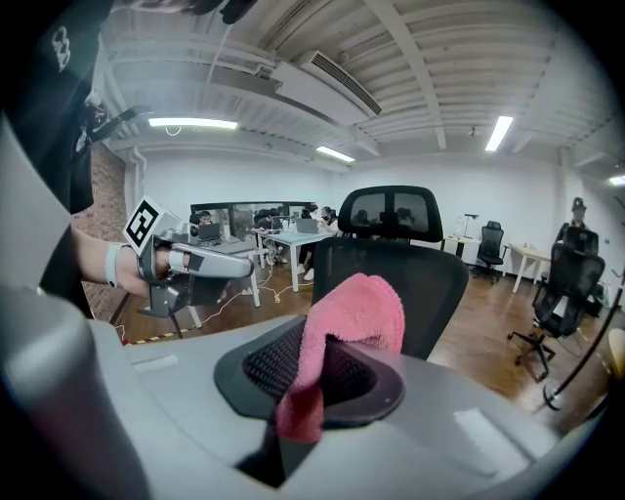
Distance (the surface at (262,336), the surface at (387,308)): 8 centimeters
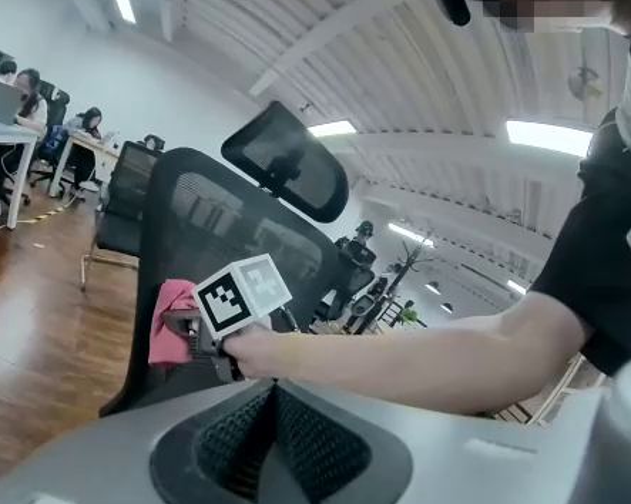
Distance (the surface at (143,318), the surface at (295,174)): 43 centimeters
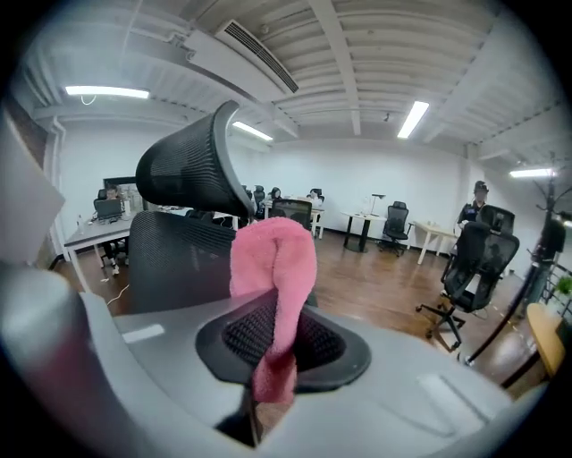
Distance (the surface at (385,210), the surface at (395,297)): 214 centimeters
